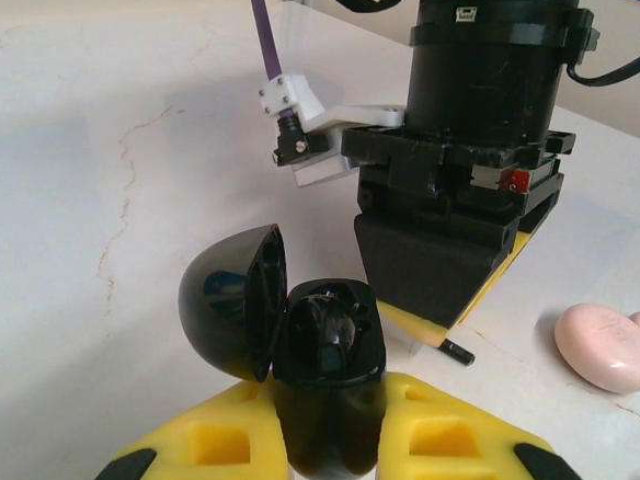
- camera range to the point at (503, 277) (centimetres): 26.5
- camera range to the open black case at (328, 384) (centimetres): 7.1
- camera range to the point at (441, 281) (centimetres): 16.3
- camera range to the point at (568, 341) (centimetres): 21.6
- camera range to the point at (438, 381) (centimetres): 19.9
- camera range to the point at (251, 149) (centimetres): 32.8
